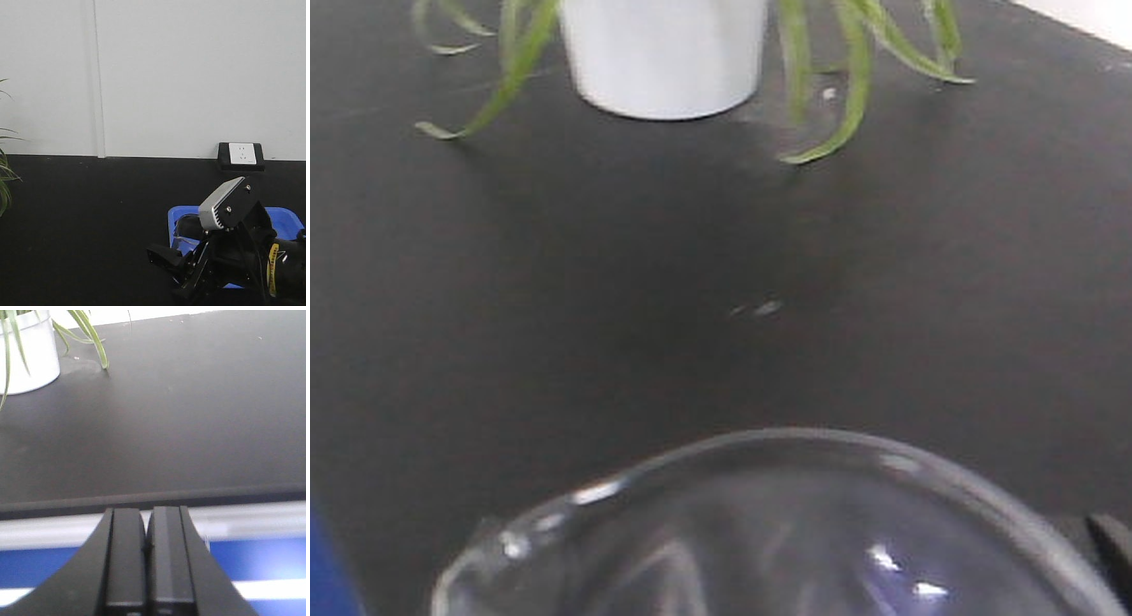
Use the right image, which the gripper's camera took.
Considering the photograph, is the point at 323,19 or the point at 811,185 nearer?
the point at 811,185

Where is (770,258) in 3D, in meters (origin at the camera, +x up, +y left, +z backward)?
(0.030, -0.031, -0.636)

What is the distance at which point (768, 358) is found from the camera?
0.557 m

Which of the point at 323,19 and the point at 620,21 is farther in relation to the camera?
the point at 323,19

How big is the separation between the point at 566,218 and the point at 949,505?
58.5 cm

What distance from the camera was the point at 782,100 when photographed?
2.697 ft

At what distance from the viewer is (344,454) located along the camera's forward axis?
0.504 metres

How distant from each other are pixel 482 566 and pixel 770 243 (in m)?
0.555

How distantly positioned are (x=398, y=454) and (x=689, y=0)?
36.5 centimetres

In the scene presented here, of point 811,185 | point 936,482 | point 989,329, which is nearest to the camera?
point 936,482

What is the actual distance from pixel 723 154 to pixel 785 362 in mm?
242

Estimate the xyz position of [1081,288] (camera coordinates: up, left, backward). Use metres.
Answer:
(0.012, -0.220, -0.614)

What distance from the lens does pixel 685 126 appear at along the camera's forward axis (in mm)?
781

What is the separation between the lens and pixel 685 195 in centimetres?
70.0

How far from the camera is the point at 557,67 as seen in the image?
2.842 ft

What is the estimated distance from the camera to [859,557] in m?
0.115

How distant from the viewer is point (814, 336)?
0.574 meters

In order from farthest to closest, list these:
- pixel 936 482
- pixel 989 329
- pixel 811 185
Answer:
pixel 811 185
pixel 989 329
pixel 936 482

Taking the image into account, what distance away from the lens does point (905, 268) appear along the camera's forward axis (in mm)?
631

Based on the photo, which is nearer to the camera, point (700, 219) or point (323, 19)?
point (700, 219)

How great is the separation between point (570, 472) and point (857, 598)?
38.6 cm

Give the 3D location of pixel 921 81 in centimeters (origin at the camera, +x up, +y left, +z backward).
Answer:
(19.1, -16.9, -85.6)

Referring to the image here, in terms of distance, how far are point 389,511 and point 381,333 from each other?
137mm
